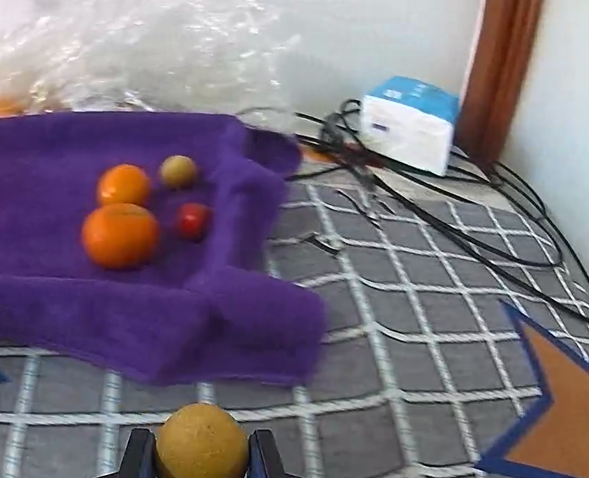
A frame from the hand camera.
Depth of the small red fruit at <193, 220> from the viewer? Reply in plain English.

It's roughly 25.0 centimetres from the lens.

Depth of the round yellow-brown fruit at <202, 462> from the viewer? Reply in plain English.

It's roughly 9.0 centimetres from the lens.

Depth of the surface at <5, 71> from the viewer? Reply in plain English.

It's roughly 36.9 centimetres from the lens.

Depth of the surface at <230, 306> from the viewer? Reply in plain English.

It's roughly 18.1 centimetres from the lens.

